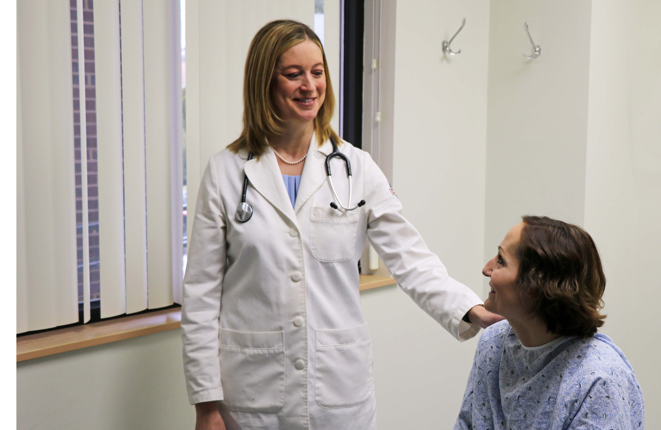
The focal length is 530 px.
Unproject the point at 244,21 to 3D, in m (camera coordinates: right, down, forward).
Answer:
(-0.29, -0.66, 1.81)

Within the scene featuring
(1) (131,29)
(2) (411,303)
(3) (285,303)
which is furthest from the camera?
(2) (411,303)

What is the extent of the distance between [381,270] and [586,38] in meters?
1.35

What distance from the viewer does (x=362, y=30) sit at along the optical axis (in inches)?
90.7

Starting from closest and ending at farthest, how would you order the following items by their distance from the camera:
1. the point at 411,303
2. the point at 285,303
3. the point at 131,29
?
the point at 285,303
the point at 131,29
the point at 411,303

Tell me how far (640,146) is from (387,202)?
183 cm

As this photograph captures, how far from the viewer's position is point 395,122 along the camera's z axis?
2254 mm

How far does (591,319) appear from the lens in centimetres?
109

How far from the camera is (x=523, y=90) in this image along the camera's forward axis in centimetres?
257

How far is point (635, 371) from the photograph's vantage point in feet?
8.86

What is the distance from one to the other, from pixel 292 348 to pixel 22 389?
2.22 feet

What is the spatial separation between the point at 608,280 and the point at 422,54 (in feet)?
4.50

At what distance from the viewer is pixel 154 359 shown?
1.57 metres

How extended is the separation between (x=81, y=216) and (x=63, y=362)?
403 mm

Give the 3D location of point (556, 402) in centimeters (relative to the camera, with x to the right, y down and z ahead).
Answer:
(46, 38, 109)

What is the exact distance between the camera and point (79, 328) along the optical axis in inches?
59.6

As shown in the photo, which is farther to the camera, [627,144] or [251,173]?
[627,144]

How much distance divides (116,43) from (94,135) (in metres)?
0.27

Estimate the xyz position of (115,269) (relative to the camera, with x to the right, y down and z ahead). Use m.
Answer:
(-0.64, 0.16, 1.57)

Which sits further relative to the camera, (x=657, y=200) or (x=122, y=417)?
(x=657, y=200)

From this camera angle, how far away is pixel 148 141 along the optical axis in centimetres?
163

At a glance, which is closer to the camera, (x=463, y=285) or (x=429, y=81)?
(x=463, y=285)

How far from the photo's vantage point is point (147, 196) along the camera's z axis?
5.40 feet
